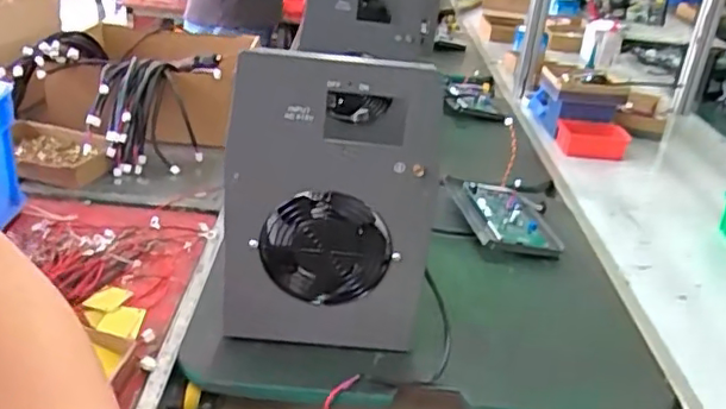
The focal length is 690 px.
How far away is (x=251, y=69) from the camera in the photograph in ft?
2.260

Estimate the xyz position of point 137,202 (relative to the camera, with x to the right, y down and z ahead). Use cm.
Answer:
(-40.0, -0.3, 121.5)

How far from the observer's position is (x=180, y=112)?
1319 millimetres

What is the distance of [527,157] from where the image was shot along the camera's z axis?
144.9 cm

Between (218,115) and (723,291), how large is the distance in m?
0.939

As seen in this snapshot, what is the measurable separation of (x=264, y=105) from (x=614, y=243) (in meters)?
0.789

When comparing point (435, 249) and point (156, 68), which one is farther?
point (156, 68)

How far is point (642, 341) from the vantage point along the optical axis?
0.932 metres

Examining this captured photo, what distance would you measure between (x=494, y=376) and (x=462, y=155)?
2.791ft

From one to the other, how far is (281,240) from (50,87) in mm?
731

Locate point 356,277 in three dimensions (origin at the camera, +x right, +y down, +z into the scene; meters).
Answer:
(-0.008, 0.087, 0.812)

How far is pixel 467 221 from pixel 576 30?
5.827ft

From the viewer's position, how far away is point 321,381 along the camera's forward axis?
0.813 meters

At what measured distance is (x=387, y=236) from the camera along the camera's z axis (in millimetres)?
787

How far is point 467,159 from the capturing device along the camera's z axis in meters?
1.687

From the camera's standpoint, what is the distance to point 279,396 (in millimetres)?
803

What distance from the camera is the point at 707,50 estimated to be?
2.185 m

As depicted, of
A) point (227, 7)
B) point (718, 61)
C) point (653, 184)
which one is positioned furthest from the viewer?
point (718, 61)

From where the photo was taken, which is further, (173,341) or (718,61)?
(718,61)

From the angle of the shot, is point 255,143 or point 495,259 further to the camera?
point 495,259

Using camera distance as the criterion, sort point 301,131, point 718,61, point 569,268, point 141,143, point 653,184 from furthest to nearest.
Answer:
point 718,61, point 653,184, point 141,143, point 569,268, point 301,131

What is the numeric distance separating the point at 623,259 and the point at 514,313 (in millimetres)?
299

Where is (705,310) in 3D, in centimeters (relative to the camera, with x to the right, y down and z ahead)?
(54.7, 17.0, 109.6)
